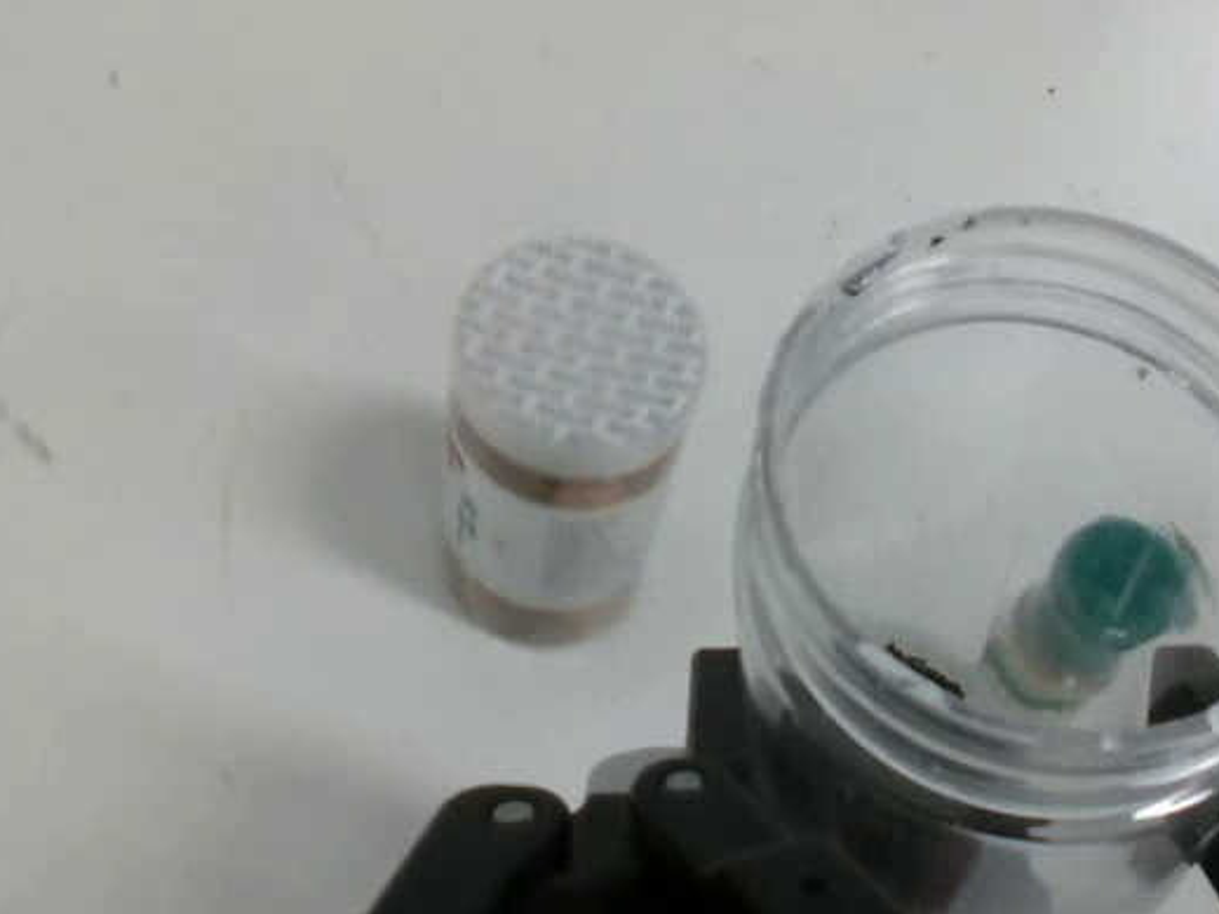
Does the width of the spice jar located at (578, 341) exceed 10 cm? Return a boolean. False
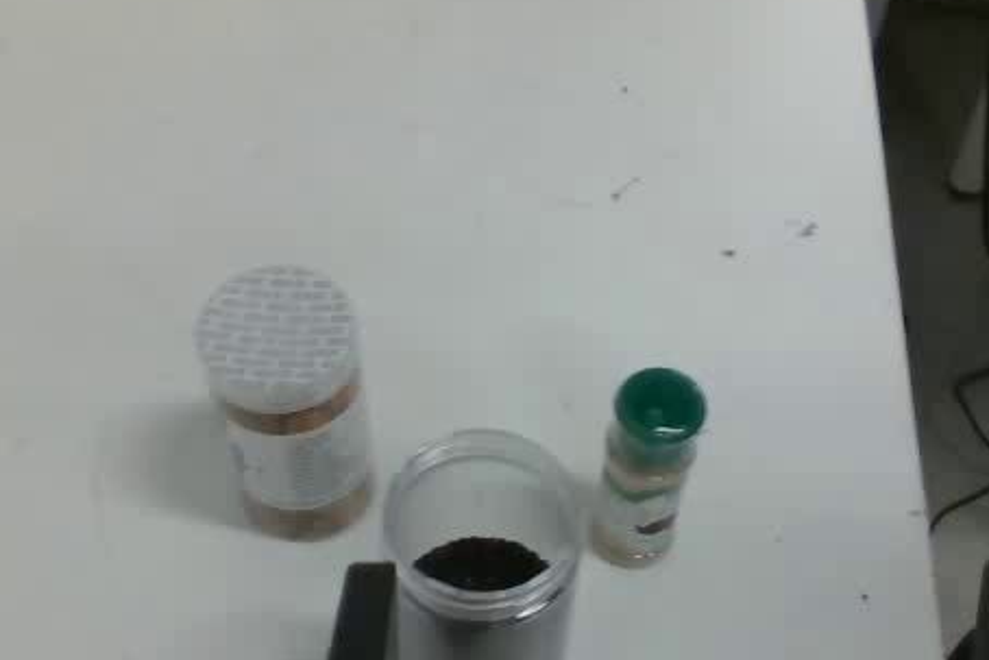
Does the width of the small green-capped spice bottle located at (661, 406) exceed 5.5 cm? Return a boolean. False
